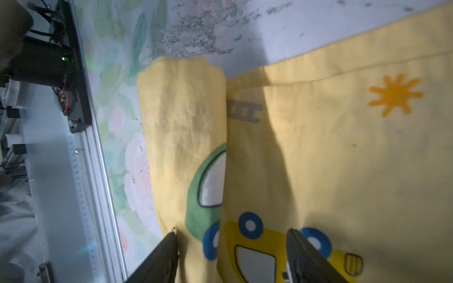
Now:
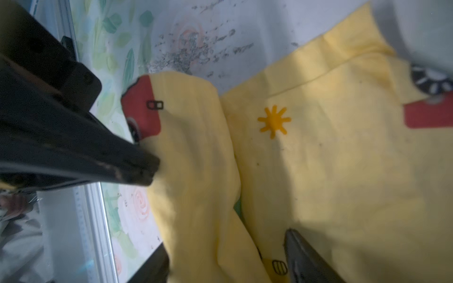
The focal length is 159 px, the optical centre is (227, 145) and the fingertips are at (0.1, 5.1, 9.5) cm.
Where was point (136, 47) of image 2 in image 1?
[148, 10]
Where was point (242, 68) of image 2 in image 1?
[276, 31]
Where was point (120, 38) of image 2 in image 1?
[129, 2]
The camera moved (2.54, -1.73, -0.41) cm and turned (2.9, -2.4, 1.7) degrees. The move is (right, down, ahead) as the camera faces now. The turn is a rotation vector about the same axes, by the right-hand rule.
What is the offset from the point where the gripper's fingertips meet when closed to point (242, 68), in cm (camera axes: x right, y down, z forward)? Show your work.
Same point in image 1: (276, 31)
Lens distortion: small
Corrected for the turn = (276, 31) rotated by (-2.9, 2.4, -1.7) degrees = (278, 40)
Parallax in x = 278 − 242 = 36 px
Pixels from centre = 278 − 227 = 51 px
Depth = (focal length × move right − pixels from centre × move ahead) / parallax = (159 × 2.54 − 51 × (-0.41)) / 36 = (403.86 − (-20.91)) / 36 = 424.77 / 36 = 11.8 cm
Right of the camera ≈ 1.1 cm
Down from the camera ≈ -5.3 cm
Offset = (right, down, depth) − fingertips = (1.1, -5.3, 11.8) − (0.1, 5.1, 9.5) = (1.0, -10.4, 2.3) cm
Between the fingers? no
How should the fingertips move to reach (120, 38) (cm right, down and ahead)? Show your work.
Same point in image 1: (129, 2)
Lens distortion: small
Corrected for the turn = (129, 2) rotated by (-2.9, 2.4, -1.7) degrees = (138, 22)
Parallax in x = 138 − 120 = 18 px
Pixels from centre = 138 − 227 = -89 px
Depth = (focal length × move right − pixels from centre × move ahead) / parallax = (159 × 2.54 − (-89) × (-0.41)) / 18 = (403.86 − 36.49) / 18 = 367.37 / 18 = 20.4 cm
Right of the camera ≈ -13.8 cm
Down from the camera ≈ -12.8 cm
Offset = (right, down, depth) − fingertips = (-13.8, -12.8, 20.4) − (0.1, 5.1, 9.5) = (-13.9, -17.9, 10.9) cm
Between the fingers? no
